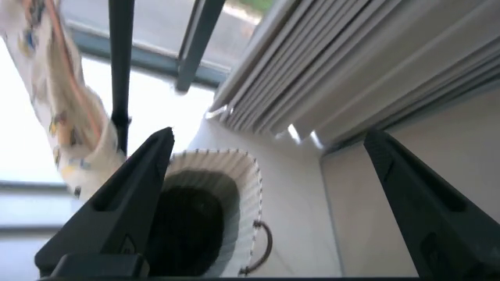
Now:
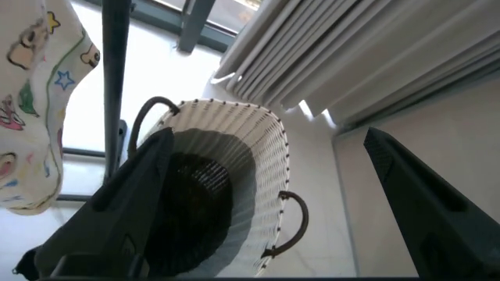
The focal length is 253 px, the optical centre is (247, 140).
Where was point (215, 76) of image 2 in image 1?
[209, 110]
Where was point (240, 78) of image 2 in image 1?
[232, 110]
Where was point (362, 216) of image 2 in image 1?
[346, 231]
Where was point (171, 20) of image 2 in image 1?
[168, 65]
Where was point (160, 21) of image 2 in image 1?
[159, 68]
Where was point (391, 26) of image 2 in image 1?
[364, 66]
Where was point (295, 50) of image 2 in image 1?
[279, 88]
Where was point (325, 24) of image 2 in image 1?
[304, 68]
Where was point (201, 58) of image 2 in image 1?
[196, 95]
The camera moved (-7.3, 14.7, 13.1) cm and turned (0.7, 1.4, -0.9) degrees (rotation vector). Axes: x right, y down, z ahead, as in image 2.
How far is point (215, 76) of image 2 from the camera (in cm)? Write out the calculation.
In image 1: (209, 110)
Lens distortion: small
Without the rotation = (209, 110) rotated by (-0.7, -1.4, 0.9) degrees = (203, 112)
Shift in y = 112 - 76 = 36 px
Pixels from centre = 112 - 140 = -28 px
Depth = (focal length * move down - pixels from centre * move ahead) / shift = (253 * 14.7 - (-28) * 13.1) / 36 = (3719.1 - (-366.8)) / 36 = 4085.9 / 36 = 113.5 cm
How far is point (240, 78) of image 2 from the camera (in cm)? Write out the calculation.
In image 1: (232, 110)
Lens distortion: small
Without the rotation = (232, 110) rotated by (-0.7, -1.4, 0.9) degrees = (226, 113)
Shift in y = 113 - 78 = 35 px
Pixels from centre = 113 - 140 = -27 px
Depth = (focal length * move down - pixels from centre * move ahead) / shift = (253 * 14.7 - (-27) * 13.1) / 35 = (3719.1 - (-353.7)) / 35 = 4072.8 / 35 = 116.4 cm
